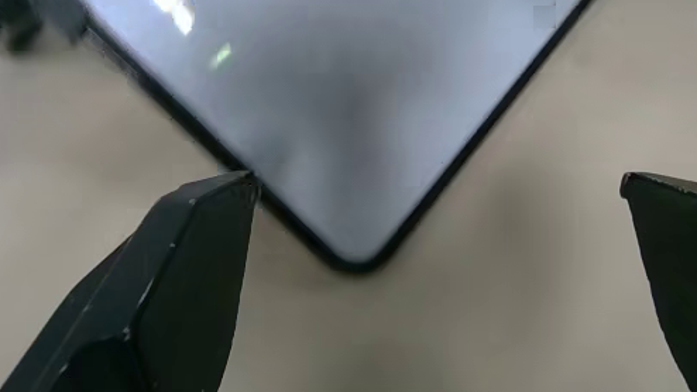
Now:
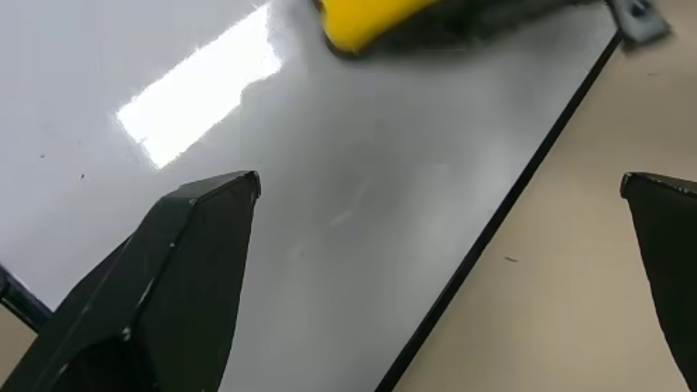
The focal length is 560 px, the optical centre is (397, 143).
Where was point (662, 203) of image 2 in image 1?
on the gripper
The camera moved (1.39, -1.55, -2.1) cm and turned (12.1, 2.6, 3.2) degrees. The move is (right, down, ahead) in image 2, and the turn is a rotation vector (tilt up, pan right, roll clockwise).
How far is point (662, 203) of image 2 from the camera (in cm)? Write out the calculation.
Same point in image 1: it moves with the camera, so can't triangulate
Depth: about 9.2 cm
